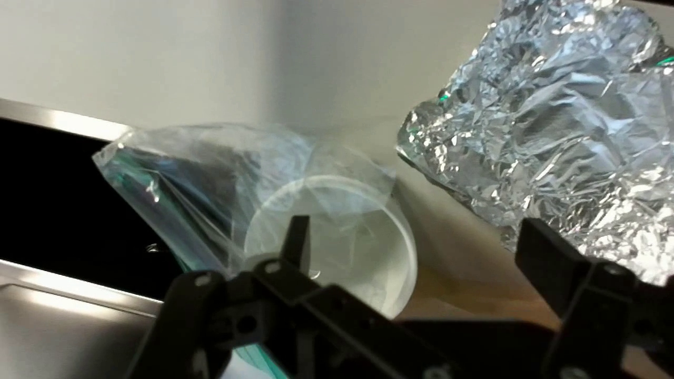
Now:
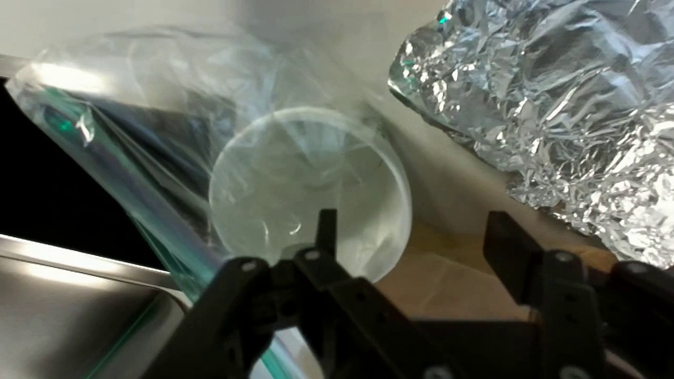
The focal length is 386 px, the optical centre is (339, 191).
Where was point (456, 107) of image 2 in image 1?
[455, 168]
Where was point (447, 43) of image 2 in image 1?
[447, 115]
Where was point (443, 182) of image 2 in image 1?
[445, 232]
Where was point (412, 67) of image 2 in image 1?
[416, 133]
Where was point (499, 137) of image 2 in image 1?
[494, 194]
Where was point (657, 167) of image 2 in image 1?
[635, 224]
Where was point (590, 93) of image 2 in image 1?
[573, 158]
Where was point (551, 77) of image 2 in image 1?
[538, 144]
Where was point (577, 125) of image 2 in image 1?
[563, 185]
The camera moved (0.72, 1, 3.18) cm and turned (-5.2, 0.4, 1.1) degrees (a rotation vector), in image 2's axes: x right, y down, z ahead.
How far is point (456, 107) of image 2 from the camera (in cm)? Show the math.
In image 1: (455, 168)
Lens distortion: small
With the camera's turn undone = (455, 168) rotated by (5.2, -0.4, -1.1) degrees = (452, 130)
Shift in y = 130 - 107 = 23 px
Pixels from centre = 130 - 191 = -61 px
Depth = (focal length * move down - pixels from centre * move ahead) / shift = (386 * 1 - (-61) * 3.18) / 23 = (386 - (-193.98)) / 23 = 579.98 / 23 = 25.2 cm
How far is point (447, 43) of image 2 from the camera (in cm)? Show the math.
In image 1: (447, 115)
Lens distortion: small
With the camera's turn undone = (447, 115) rotated by (5.2, -0.4, -1.1) degrees = (445, 76)
Shift in y = 76 - 43 = 33 px
Pixels from centre = 76 - 191 = -115 px
Depth = (focal length * move down - pixels from centre * move ahead) / shift = (386 * 1 - (-115) * 3.18) / 33 = (386 - (-365.7)) / 33 = 751.7 / 33 = 22.8 cm
